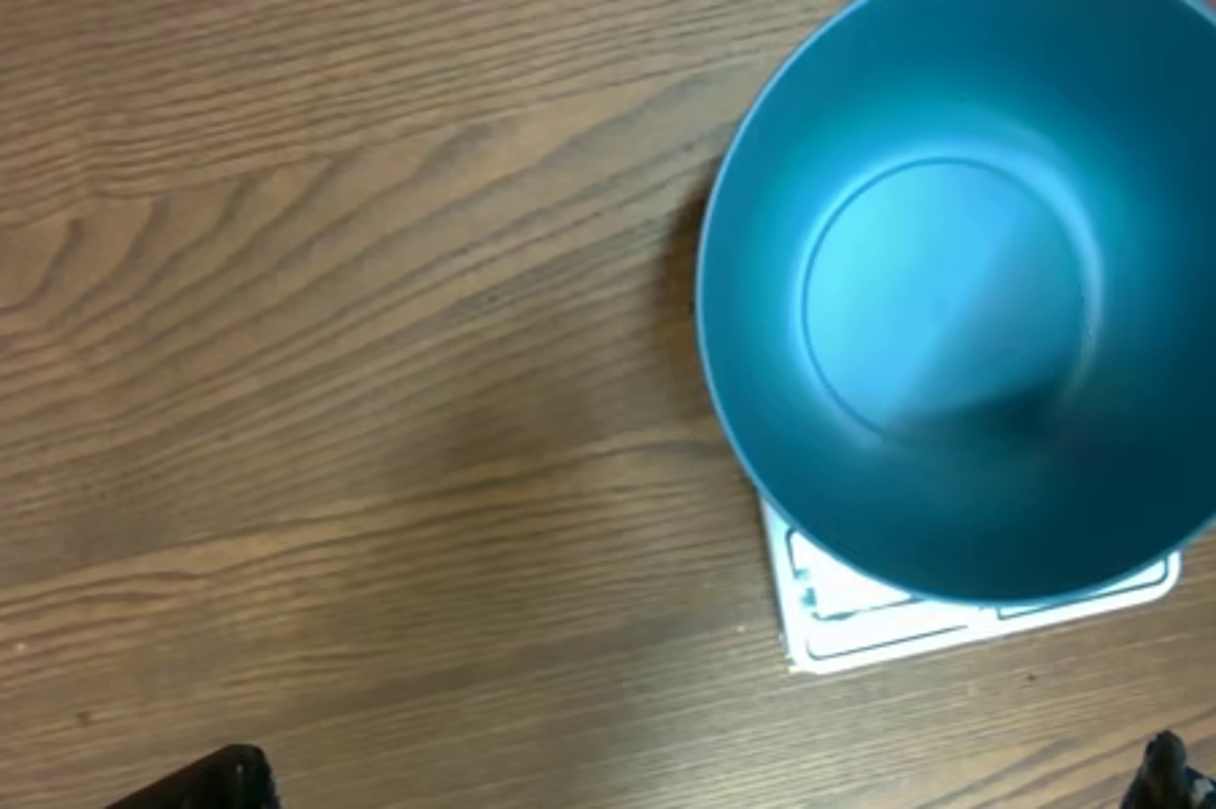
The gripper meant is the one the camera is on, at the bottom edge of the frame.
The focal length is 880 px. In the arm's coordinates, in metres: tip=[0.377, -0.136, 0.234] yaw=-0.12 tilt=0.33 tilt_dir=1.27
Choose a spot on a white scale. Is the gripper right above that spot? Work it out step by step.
White scale: at (856, 624)
Spot straight below the gripper: (669, 492)
Gap right in the picture ≈ 0.069 m
Gap up in the picture ≈ -0.047 m
Picture right, in the arm's axes = (cos(yaw), sin(yaw)) = (cos(-0.12), sin(-0.12)) = (0.993, -0.120)
Picture up, in the arm's axes = (-sin(yaw), cos(yaw)) = (0.120, 0.993)
Move = gap right * picture right + gap up * picture up = 0.069 * (0.993, -0.120) + (-0.047) * (0.120, 0.993) = (0.063, -0.055) m
New position = tip + move = (0.377, -0.136) + (0.063, -0.055) = (0.440, -0.191) m
Length of the move = sqrt(0.063^2 + (-0.055)^2) = 0.084 m
Lined up (within 0.02 m)? 0.084 >= 0.02, so no
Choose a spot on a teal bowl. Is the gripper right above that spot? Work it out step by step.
Teal bowl: at (1012, 257)
Spot straight below the gripper: (669, 492)
Gap right in the picture ≈ 0.111 m
Gap up in the picture ≈ 0.084 m
Picture right, in the arm's axes = (cos(yaw), sin(yaw)) = (cos(-0.12), sin(-0.12)) = (0.993, -0.120)
Picture up, in the arm's axes = (-sin(yaw), cos(yaw)) = (0.120, 0.993)
Move = gap right * picture right + gap up * picture up = 0.111 * (0.993, -0.120) + 0.084 * (0.120, 0.993) = (0.120, 0.070) m
New position = tip + move = (0.377, -0.136) + (0.120, 0.070) = (0.497, -0.066) m
Length of the move = sqrt(0.120^2 + 0.070^2) = 0.139 m
Lined up (within 0.02 m)? 0.139 >= 0.02, so no
